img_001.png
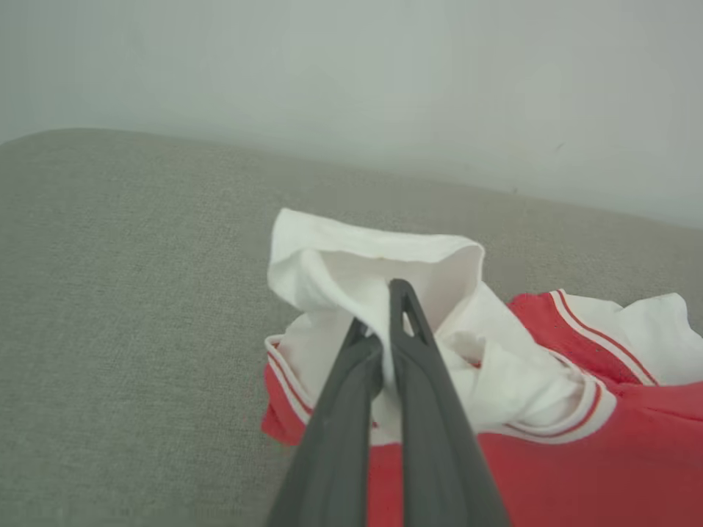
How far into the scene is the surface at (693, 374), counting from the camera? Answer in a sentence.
The camera is 23 centimetres from the surface at (693, 374).
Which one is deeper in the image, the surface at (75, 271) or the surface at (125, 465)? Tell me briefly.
The surface at (75, 271).
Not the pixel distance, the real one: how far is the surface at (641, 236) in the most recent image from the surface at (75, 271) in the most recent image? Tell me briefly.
53 centimetres
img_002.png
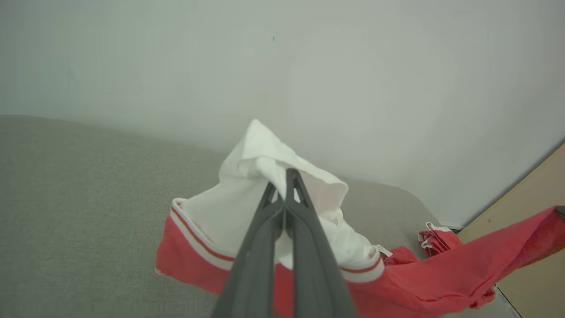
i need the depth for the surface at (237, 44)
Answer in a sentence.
I'd estimate 48 centimetres.
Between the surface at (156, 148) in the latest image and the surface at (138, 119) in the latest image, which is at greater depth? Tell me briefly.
The surface at (138, 119) in the latest image, I'd say.
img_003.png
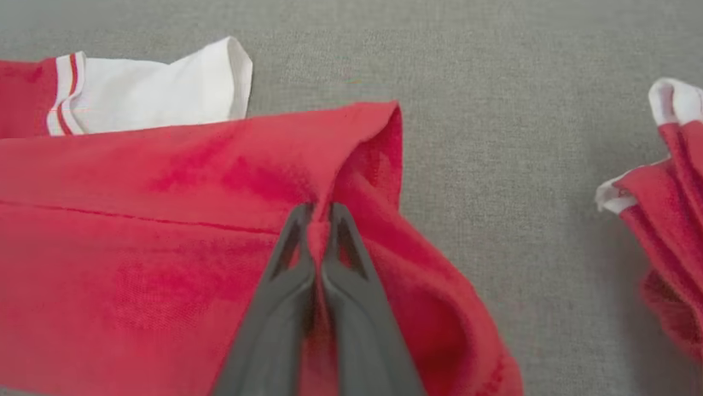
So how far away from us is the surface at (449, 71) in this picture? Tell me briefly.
24 centimetres, roughly.
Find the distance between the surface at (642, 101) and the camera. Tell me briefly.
23 centimetres, roughly.
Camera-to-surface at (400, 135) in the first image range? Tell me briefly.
Estimated at 50 centimetres.
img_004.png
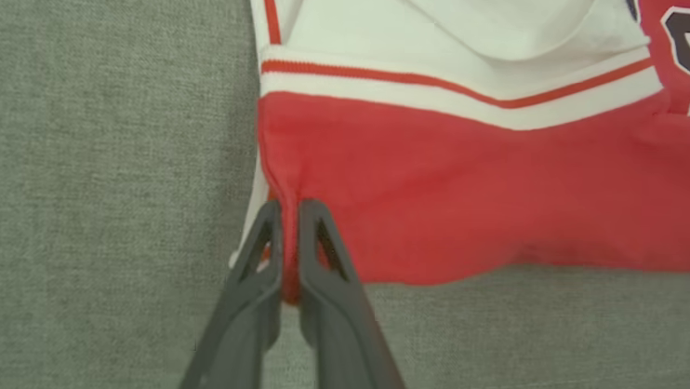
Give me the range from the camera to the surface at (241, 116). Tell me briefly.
Close to 13 centimetres.
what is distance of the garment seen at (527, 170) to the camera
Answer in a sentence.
It's roughly 16 centimetres from the lens.
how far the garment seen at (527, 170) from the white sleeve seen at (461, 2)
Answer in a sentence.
I'd say 6 centimetres.
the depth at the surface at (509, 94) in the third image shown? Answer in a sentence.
It's roughly 23 centimetres from the lens.
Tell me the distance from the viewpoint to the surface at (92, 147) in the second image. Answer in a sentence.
It's 34 centimetres away.
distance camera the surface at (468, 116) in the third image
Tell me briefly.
Estimated at 23 centimetres.
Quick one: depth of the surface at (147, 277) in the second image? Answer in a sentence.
It's 22 centimetres away.
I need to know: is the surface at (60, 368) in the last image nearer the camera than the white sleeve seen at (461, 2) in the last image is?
Yes.
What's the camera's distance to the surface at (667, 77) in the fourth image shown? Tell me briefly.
Roughly 21 centimetres from the viewpoint.
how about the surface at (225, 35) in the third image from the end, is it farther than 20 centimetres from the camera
Yes.
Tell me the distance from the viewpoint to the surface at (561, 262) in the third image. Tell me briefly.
Looks like 19 centimetres.
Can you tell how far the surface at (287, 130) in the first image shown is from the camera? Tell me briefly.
Maybe 51 centimetres.
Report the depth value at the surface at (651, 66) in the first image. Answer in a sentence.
I'd estimate 39 centimetres.
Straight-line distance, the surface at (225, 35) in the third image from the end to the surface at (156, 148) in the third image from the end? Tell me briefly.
Estimated: 28 centimetres.
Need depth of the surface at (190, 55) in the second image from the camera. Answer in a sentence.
It's roughly 48 centimetres from the lens.
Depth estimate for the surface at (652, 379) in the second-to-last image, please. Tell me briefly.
Around 18 centimetres.
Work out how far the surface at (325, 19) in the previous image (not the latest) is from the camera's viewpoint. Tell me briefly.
26 centimetres.
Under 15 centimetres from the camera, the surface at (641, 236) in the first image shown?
No.
